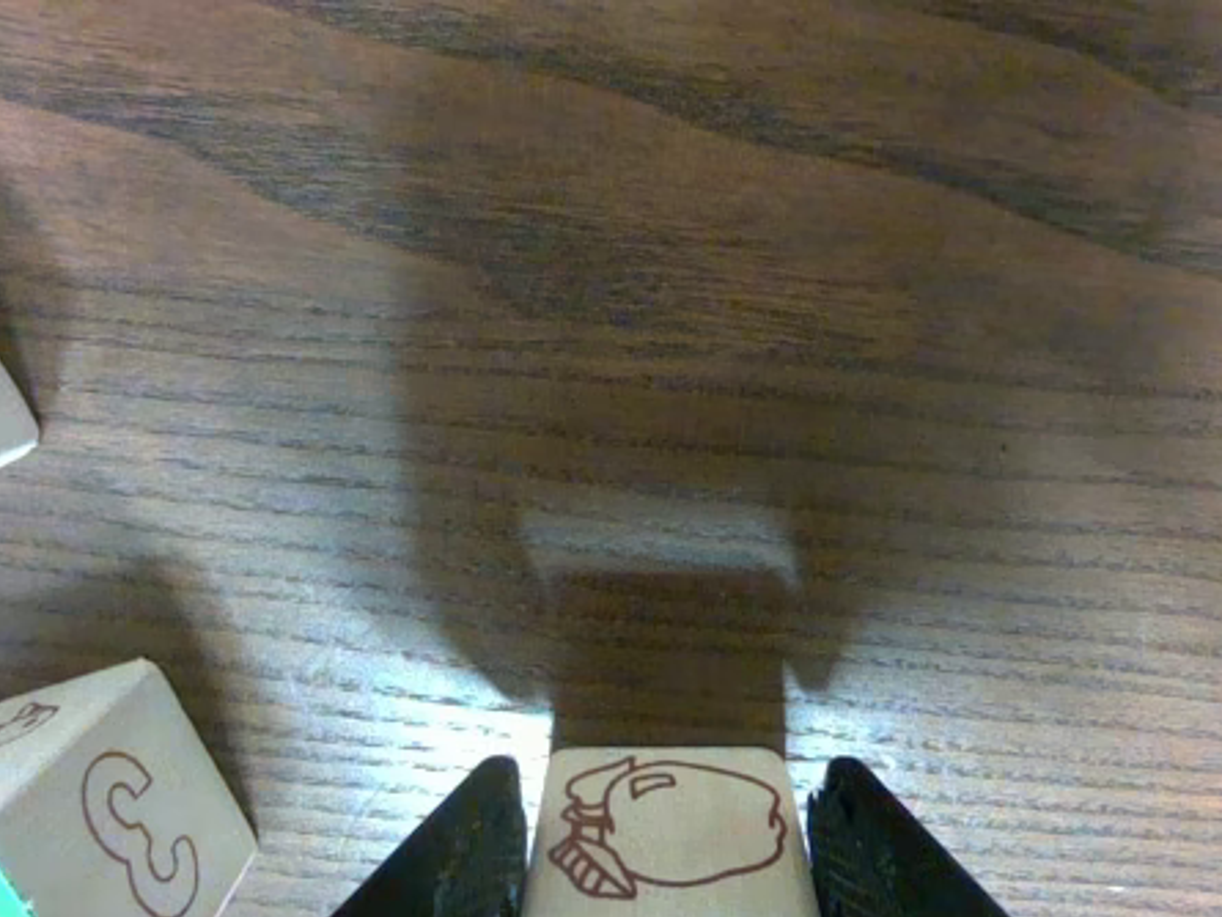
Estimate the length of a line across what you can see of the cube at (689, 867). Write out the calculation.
True span ≈ 2.6 cm
Edges: (531, 867), (805, 867)
Span in the image = 805 - 531 = 274 px
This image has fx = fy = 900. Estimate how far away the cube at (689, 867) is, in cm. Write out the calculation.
Depth = focal length · true span / span in the image = 900 · 2.6 / 274 = 8.5 cm
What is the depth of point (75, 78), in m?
0.085
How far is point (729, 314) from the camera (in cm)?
9.3
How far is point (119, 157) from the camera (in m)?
0.087
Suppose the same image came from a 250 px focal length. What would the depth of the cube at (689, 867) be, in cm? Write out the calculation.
Depth = focal length · true span / span in the image = 250 · 2.6 / 274 = 2.4 cm
